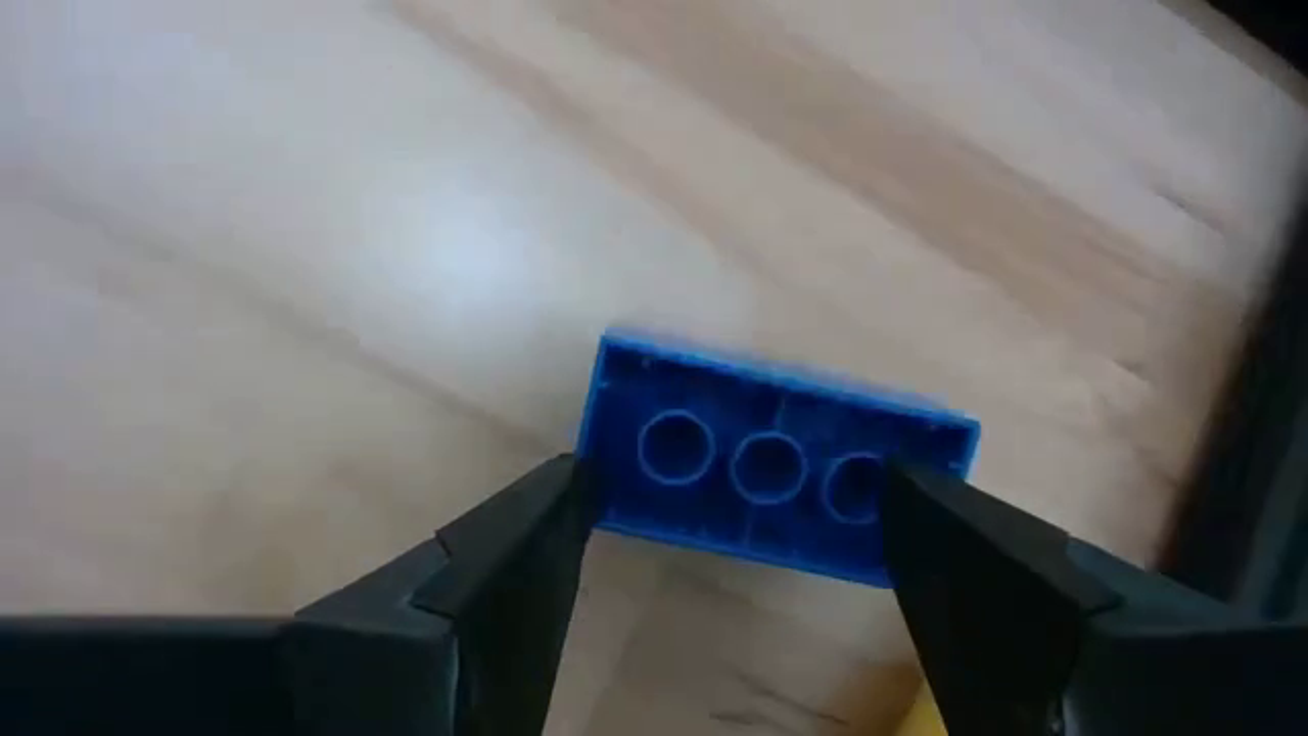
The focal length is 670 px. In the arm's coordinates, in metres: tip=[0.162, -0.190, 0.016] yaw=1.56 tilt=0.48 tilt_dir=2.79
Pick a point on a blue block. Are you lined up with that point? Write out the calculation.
Blue block: at (777, 461)
Where the gripper would land: (726, 484)
Error right in the image ≈ 0.007 m
Error up in the image ≈ 0.004 m
Image right, in the arm's axes = (cos(yaw), sin(yaw)) = (cos(1.56), sin(1.56)) = (0.011, 1.000)
Image up, in the arm's axes = (-sin(yaw), cos(yaw)) = (-1.000, 0.011)
Move = error right × image right + error up × image up = 0.007 × (0.011, 1.000) + 0.004 × (-1.000, 0.011) = (-0.004, 0.007) m
New position = tip + move = (0.162, -0.190) + (-0.004, 0.007) = (0.158, -0.183) m
Distance to move = √((-0.004)² + 0.007²) = 0.008 m
Lined up (within 0.02 m)? 0.008 < 0.02, so yes
